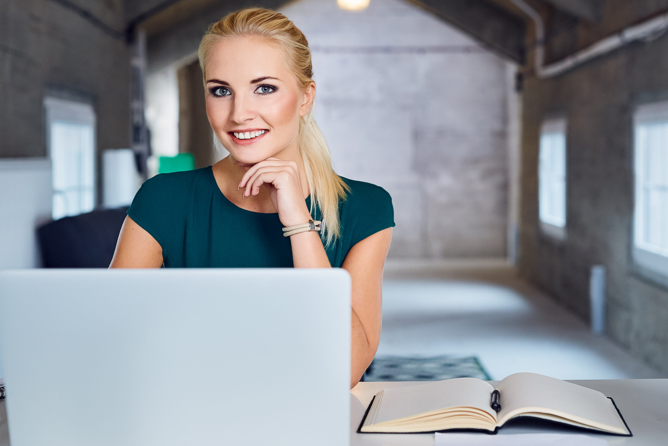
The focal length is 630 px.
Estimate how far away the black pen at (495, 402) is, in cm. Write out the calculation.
Edges: (494, 389), (496, 412)
True span across the line of sight ≈ 3.7 cm
Span in pixels = √((496 - 494)² + (412 - 389)²) = 23 px
Depth = focal length · true span / span in pixels = 630 · 3.7 / 23 = 101.3 cm
